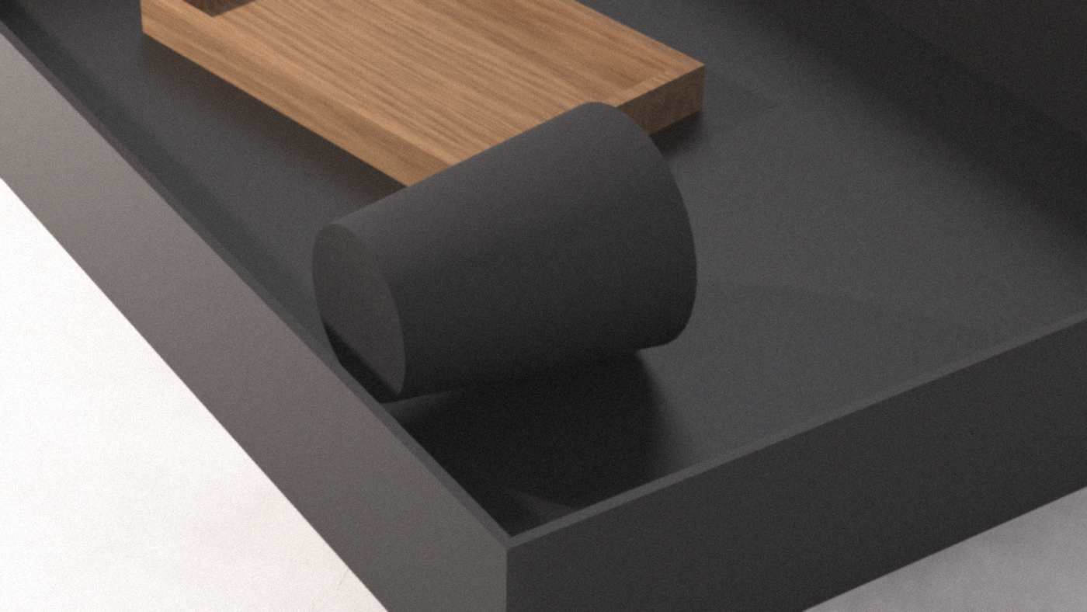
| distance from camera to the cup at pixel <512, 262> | 0.859 m |
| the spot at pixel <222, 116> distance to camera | 1.073 m |
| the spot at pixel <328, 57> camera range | 1.111 m |
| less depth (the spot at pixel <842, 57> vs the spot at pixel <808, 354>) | the spot at pixel <808, 354> |
